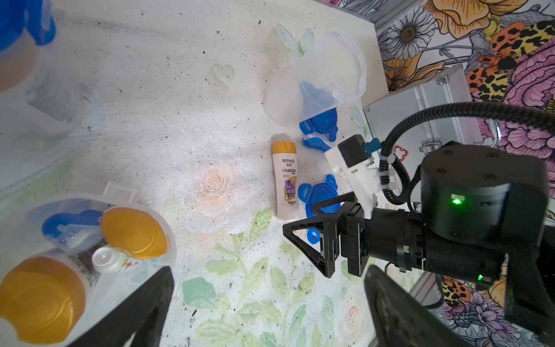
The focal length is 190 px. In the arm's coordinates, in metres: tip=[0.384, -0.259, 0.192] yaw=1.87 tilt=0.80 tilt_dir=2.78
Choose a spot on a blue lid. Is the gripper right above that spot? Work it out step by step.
Blue lid: at (319, 195)
Spot straight below the gripper: (195, 227)
Gap right in the image ≈ 0.215 m
Gap up in the image ≈ 0.038 m
Image right, in the arm's axes = (cos(yaw), sin(yaw)) = (cos(1.87), sin(1.87)) = (-0.295, 0.956)
Image up, in the arm's axes = (-sin(yaw), cos(yaw)) = (-0.956, -0.295)
Move = gap right × image right + gap up × image up = 0.215 × (-0.295, 0.956) + 0.038 × (-0.956, -0.295) = (-0.100, 0.194) m
Goal = tip + move = (0.384, -0.259) + (-0.100, 0.194) = (0.284, -0.065) m
Length of the move = √((-0.100)² + 0.194²) = 0.218 m
Lined up (within 0.02 m)? 0.218 ≥ 0.02, so no
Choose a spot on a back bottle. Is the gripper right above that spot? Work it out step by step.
Back bottle: at (285, 180)
Spot straight below the gripper: (195, 227)
Gap right in the image ≈ 0.126 m
Gap up in the image ≈ 0.059 m
Image right, in the arm's axes = (cos(yaw), sin(yaw)) = (cos(1.87), sin(1.87)) = (-0.295, 0.956)
Image up, in the arm's axes = (-sin(yaw), cos(yaw)) = (-0.956, -0.295)
Move = gap right × image right + gap up × image up = 0.126 × (-0.295, 0.956) + 0.059 × (-0.956, -0.295) = (-0.094, 0.103) m
Goal = tip + move = (0.384, -0.259) + (-0.094, 0.103) = (0.290, -0.156) m
Length of the move = √((-0.094)² + 0.103²) = 0.139 m
Lined up (within 0.02 m)? 0.139 ≥ 0.02, so no
